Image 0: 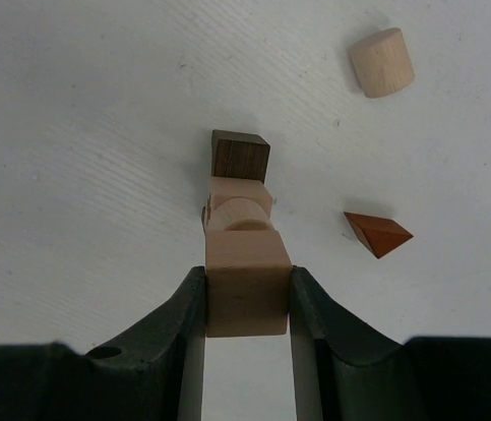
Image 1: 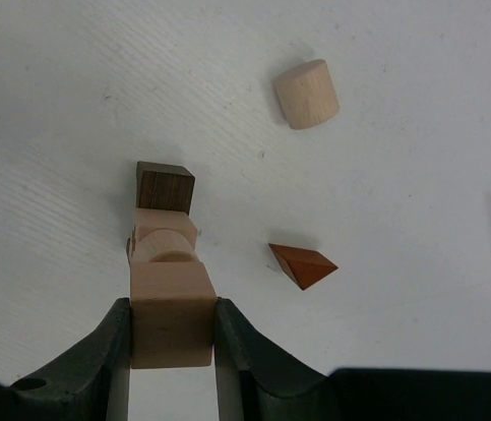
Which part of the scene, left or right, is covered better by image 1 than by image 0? right
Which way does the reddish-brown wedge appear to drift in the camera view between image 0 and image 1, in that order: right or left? left
